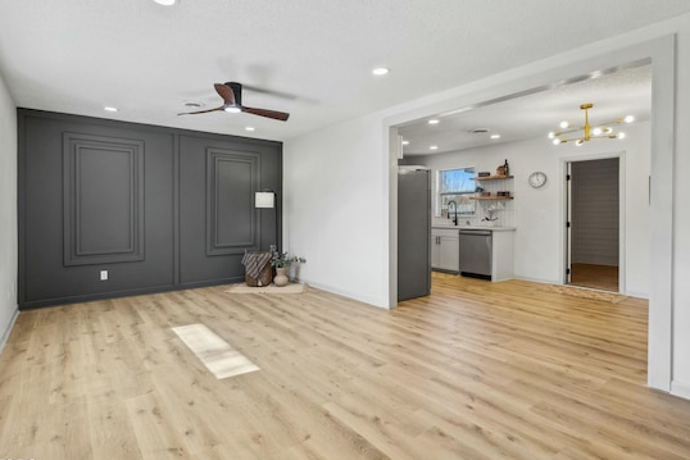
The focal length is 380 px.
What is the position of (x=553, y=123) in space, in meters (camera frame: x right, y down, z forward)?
(3.10, -1.60, 5.74)

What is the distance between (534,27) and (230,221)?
5054mm

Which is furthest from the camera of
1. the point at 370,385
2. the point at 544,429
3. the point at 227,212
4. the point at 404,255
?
the point at 227,212

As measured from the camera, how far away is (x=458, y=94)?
154 inches

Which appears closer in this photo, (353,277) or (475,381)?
(475,381)

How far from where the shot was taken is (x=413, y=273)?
17.7ft

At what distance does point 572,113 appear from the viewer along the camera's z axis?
5.12 metres

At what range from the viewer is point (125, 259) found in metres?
5.37

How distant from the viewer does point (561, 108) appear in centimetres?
486

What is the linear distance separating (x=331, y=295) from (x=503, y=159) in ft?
14.3

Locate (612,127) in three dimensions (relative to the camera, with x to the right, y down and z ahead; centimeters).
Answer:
(406, -157, 588)

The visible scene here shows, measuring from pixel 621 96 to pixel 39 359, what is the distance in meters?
6.33

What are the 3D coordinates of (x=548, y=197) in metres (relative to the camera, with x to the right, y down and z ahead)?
(3.51, -0.57, 6.71)

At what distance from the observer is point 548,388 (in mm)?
2689

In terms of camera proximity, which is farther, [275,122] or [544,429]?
[275,122]

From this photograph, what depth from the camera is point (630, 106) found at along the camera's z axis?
480cm

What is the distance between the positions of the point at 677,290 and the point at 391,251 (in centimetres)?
270

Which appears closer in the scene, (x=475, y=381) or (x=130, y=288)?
(x=475, y=381)

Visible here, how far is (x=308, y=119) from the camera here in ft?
17.2

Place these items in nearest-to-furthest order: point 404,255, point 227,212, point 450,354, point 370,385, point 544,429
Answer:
1. point 544,429
2. point 370,385
3. point 450,354
4. point 404,255
5. point 227,212

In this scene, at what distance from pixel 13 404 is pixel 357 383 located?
2201 mm

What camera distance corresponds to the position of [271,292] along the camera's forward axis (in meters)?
5.70

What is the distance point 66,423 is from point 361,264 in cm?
363
